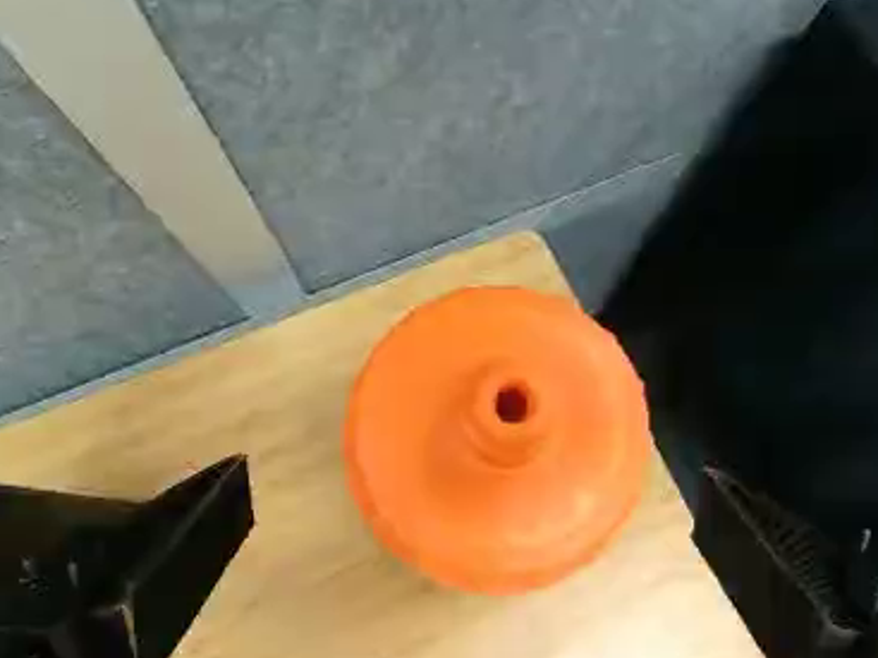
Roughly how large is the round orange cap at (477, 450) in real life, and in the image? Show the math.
True size: about 6.7 cm
Edge pixels: (367, 519), (627, 357)
Size in pixels = sqrt((627 - 367)^2 + (519 - 357)^2) = 306 px
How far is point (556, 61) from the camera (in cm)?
28.0
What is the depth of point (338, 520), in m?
0.30
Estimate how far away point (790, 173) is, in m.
0.37
